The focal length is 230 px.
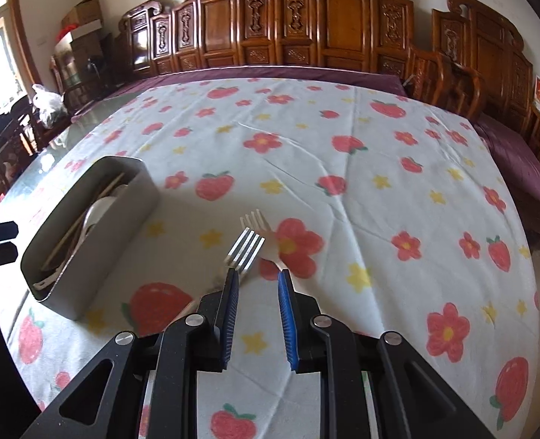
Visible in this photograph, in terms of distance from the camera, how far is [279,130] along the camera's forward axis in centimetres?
35.1

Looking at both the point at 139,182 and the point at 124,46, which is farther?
the point at 124,46

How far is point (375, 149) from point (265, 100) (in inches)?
10.05

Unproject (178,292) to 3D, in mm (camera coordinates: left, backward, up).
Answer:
(84, -194, -68)

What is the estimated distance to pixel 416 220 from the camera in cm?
22.3

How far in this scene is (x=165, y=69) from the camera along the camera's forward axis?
1.238 metres

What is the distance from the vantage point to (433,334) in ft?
0.481

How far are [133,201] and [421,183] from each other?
1.167 feet

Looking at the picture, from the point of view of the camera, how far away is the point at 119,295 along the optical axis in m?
0.192

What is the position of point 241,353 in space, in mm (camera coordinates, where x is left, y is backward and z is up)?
(21, -159, -104)

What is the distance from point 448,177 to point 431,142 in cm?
9.5

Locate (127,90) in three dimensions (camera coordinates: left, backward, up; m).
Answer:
(0.943, -1.161, 0.872)

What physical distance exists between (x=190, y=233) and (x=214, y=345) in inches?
7.17

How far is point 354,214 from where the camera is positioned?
0.771 ft

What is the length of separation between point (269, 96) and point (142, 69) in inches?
60.23

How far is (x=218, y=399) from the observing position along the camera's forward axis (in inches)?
5.27

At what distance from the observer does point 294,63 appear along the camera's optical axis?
39.48 inches

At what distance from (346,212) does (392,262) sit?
72 millimetres

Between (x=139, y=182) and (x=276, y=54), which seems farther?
(x=276, y=54)

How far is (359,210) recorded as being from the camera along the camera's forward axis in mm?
237

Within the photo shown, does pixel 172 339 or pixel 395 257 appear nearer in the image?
pixel 172 339

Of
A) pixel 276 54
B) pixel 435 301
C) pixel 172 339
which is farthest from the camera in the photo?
pixel 276 54

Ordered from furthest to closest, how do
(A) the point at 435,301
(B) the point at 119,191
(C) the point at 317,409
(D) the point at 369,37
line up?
(D) the point at 369,37, (B) the point at 119,191, (A) the point at 435,301, (C) the point at 317,409
